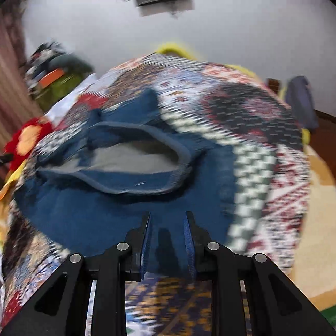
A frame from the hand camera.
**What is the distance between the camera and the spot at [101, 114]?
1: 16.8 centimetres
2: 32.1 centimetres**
2

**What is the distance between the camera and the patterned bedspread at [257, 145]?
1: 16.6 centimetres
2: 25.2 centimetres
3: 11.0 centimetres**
2

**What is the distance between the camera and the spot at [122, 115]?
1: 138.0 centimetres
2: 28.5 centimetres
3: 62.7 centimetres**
2

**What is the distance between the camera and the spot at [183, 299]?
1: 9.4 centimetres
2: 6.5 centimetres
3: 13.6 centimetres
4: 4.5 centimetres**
3

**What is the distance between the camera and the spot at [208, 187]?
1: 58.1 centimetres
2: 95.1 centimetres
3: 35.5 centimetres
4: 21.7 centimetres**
4

